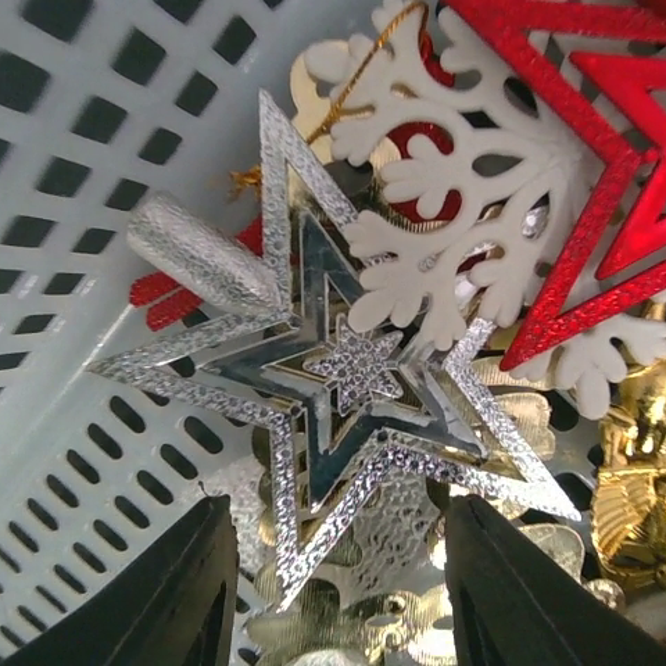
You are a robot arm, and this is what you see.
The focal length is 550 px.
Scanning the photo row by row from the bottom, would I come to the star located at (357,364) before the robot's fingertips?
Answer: No.
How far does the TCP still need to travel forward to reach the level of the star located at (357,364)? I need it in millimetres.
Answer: Approximately 14 mm.
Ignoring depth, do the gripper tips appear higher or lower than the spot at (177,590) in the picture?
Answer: Higher.
